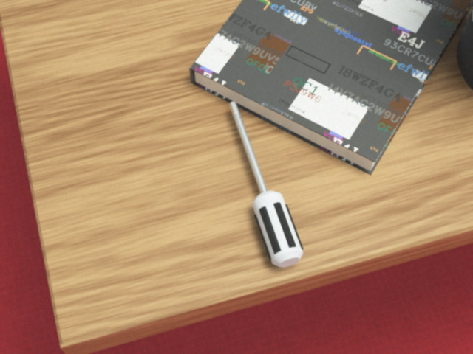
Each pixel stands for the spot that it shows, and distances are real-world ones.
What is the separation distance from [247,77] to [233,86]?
0.012 m

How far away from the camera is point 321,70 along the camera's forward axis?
47.8cm

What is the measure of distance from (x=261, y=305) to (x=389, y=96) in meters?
0.708

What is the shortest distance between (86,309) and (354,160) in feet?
0.608

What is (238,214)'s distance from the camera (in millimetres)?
452

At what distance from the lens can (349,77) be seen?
1.557 ft

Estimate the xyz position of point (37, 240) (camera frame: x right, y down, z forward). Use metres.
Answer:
(-0.317, 0.102, 1.183)

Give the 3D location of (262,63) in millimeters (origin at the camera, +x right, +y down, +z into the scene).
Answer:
(17, -73, 481)

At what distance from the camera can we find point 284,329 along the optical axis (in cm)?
111.2

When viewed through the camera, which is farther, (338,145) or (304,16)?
(304,16)

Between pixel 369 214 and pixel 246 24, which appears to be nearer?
pixel 369 214

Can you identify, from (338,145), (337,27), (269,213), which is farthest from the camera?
(337,27)

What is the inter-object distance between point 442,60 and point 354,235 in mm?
144

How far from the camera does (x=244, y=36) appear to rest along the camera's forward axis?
1.610ft

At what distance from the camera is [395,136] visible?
1.559 ft

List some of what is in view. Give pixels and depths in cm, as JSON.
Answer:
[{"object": "screwdriver", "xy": [270, 211], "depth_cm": 43.1}]

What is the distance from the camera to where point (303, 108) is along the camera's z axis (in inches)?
18.29

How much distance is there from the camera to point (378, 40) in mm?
488
